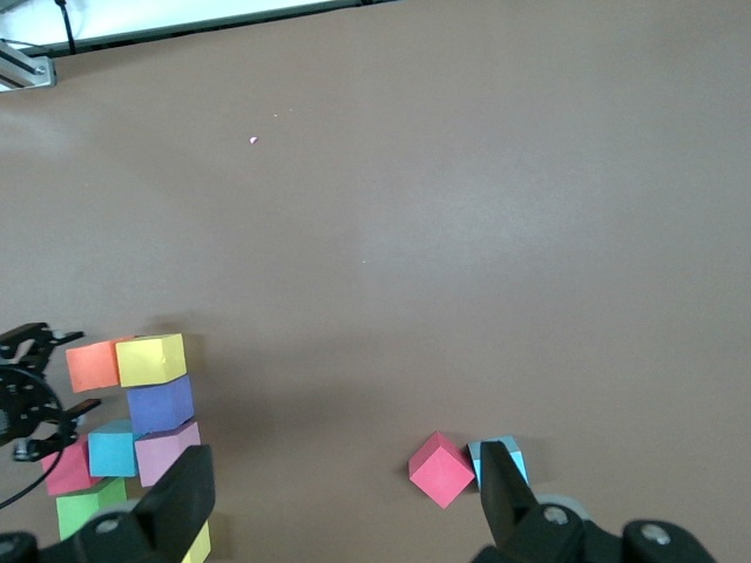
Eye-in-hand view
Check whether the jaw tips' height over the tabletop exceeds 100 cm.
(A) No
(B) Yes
(A) No
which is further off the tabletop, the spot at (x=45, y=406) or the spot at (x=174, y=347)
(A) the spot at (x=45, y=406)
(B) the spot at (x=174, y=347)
(A) the spot at (x=45, y=406)
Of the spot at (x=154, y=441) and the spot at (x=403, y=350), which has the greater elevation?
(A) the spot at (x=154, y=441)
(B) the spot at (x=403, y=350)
(A) the spot at (x=154, y=441)
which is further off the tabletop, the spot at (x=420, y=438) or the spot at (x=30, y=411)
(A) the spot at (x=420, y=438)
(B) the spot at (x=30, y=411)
(B) the spot at (x=30, y=411)
